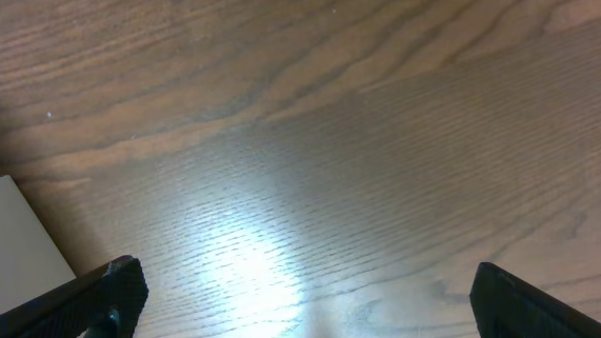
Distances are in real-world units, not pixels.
dist point (565, 255) to point (164, 271):
35.4 centimeters.
depth at point (164, 271):
28.8 centimeters.
point (467, 319) camera distance:
31.9 centimeters.
